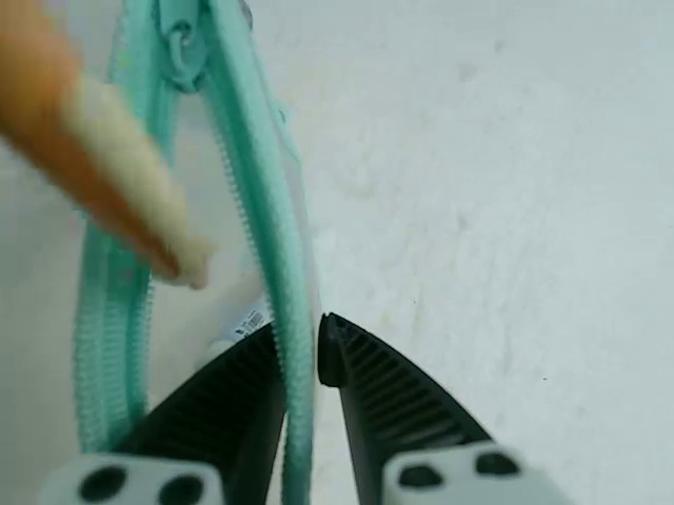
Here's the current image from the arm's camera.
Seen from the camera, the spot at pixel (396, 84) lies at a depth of 0.300 meters.
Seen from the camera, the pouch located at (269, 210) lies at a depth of 0.106 meters.
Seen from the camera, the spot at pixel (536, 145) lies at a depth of 0.309 meters.
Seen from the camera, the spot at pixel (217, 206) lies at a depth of 0.282 meters.
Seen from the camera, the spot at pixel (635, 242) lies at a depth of 0.314 meters.
